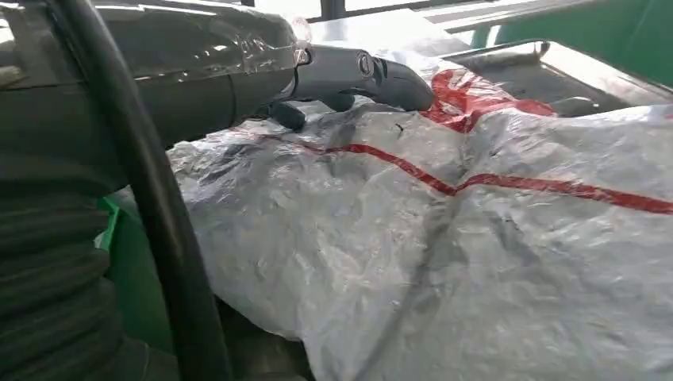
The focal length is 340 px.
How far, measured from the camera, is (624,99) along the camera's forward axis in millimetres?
247

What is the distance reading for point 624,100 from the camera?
0.247 metres

